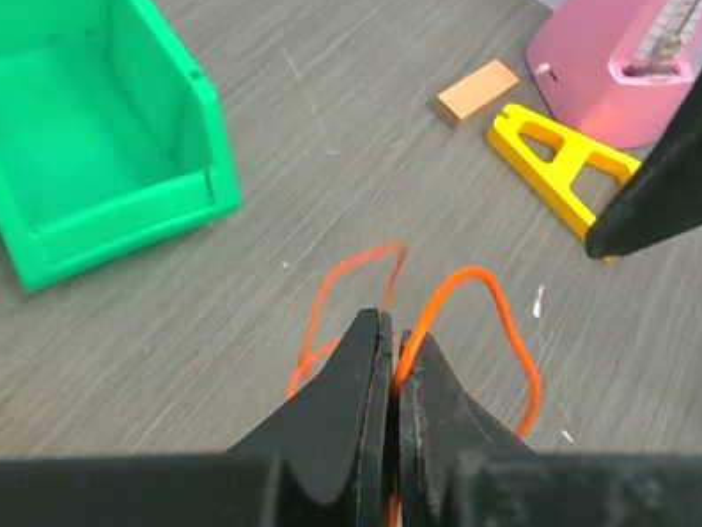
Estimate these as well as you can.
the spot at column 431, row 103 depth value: 56.3 centimeters
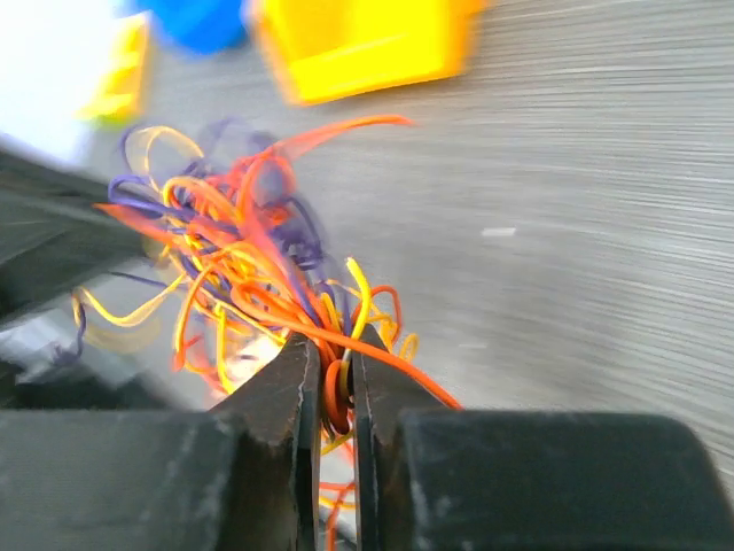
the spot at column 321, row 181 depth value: 35.0 centimeters
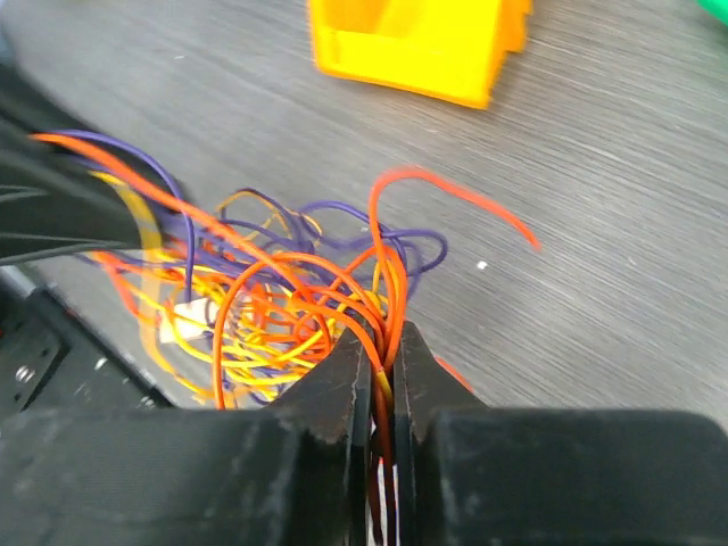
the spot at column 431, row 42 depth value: 33.4 centimeters
